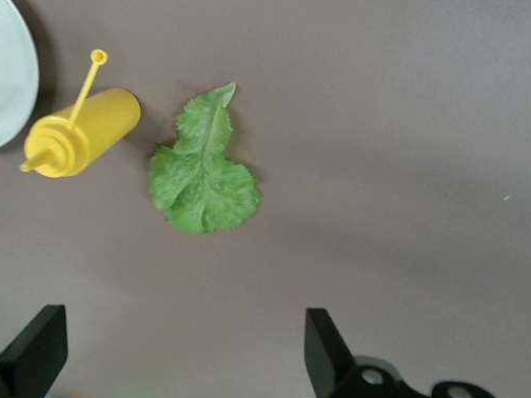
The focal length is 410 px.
* **depth at the leaf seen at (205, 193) (metres):** 0.44
* **depth at the yellow squeeze bottle (metres):** 0.29
* **the yellow squeeze bottle sideways correction (metres):** 0.10 to the left
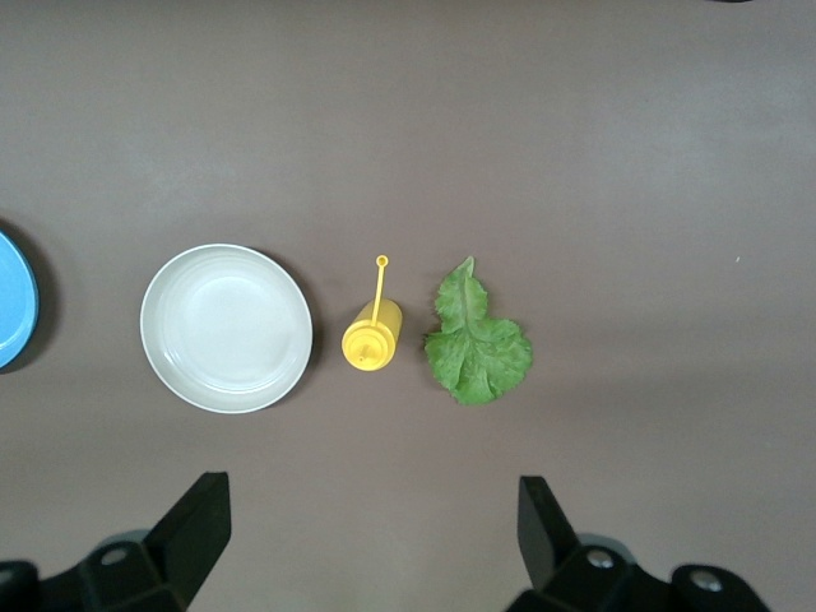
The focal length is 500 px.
* **depth at the leaf (metres):** 0.57
* **depth at the yellow squeeze bottle (metres):** 0.43
* **the leaf sideways correction (metres):** 0.09 to the right
